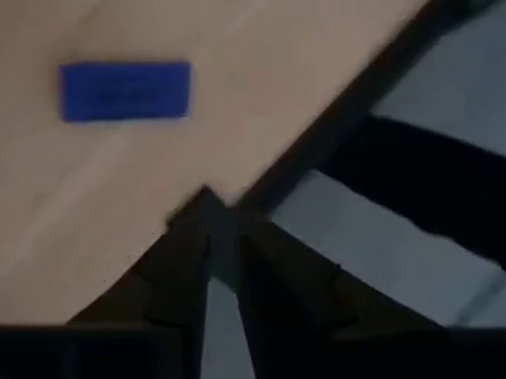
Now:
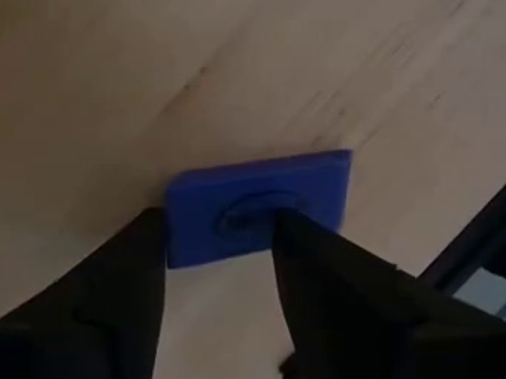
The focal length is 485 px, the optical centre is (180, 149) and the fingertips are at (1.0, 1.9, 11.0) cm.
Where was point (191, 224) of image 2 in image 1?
[82, 95]
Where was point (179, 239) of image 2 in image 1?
[71, 101]
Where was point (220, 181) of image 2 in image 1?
[101, 68]
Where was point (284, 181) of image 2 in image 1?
[145, 75]
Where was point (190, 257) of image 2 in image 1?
[79, 114]
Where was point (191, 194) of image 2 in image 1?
[81, 77]
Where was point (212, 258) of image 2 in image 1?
[94, 118]
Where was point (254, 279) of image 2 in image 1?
[140, 145]
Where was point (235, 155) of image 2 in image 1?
[111, 56]
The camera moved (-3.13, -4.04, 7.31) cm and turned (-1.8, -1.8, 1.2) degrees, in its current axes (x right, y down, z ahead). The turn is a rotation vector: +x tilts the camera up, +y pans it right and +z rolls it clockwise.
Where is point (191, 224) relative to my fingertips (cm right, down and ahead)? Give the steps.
In image 1: (82, 95)
Lens distortion: small
With the camera's turn undone = (82, 95) rotated by (1.8, 1.8, -1.2) degrees = (96, 82)
Shift in y = 82 - 224 = -142 px
Pixels from centre = 82 - 149 = -67 px
Depth = (focal length * move down - pixels from centre * move ahead) / shift = (485 * (-4.04) - (-67) * 7.31) / (-142) = (-1959.4 - (-489.77)) / (-142) = -1469.63 / (-142) = 10.3 cm
Right of the camera = (x - centre x) * depth / focal length = (191 - 180) * 10.3 / 485 = 0.2 cm
Down from the camera = (y - centre y) * depth / focal length = (224 - 149) * 10.3 / 485 = 1.6 cm
From the fingertips = (right, down, depth) - fingertips = (0.2, 1.6, 10.3) - (1.0, 1.9, 11.0) = (-0.8, -0.3, -0.7) cm
Between the fingers? yes
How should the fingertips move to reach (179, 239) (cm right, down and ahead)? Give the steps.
In image 1: (71, 101)
Lens distortion: small
With the camera's turn undone = (71, 101) rotated by (1.8, 1.8, -1.2) degrees = (85, 88)
Shift in y = 88 - 239 = -151 px
Pixels from centre = 88 - 149 = -61 px
Depth = (focal length * move down - pixels from centre * move ahead) / shift = (485 * (-4.04) - (-61) * 7.31) / (-151) = (-1959.4 - (-445.91)) / (-151) = -1513.49 / (-151) = 10.0 cm
Right of the camera = (x - centre x) * depth / focal length = (179 - 180) * 10.0 / 485 = 0.0 cm
Down from the camera = (y - centre y) * depth / focal length = (239 - 149) * 10.0 / 485 = 1.9 cm
From the fingertips = (right, down, depth) - fingertips = (0.0, 1.9, 10.0) - (1.0, 1.9, 11.0) = (-1.0, 0.0, -1.0) cm
Between the fingers? yes
